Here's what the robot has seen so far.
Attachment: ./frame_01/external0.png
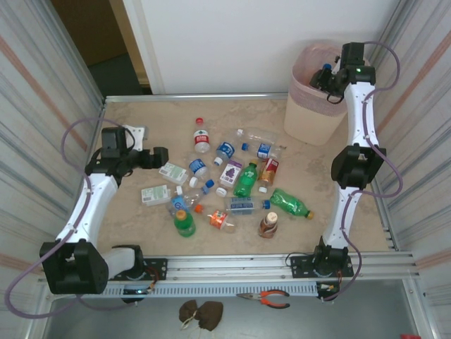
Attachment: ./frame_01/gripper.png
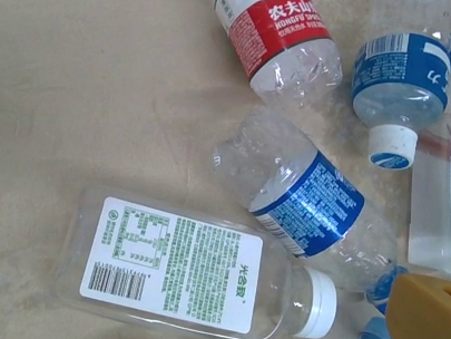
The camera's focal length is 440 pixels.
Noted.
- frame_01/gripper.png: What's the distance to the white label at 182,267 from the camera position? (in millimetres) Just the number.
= 236
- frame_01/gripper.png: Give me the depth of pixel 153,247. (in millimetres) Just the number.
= 232
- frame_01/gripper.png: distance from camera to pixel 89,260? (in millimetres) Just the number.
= 218
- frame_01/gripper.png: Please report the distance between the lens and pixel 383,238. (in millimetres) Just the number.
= 272
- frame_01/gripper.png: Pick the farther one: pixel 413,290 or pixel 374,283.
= pixel 374,283
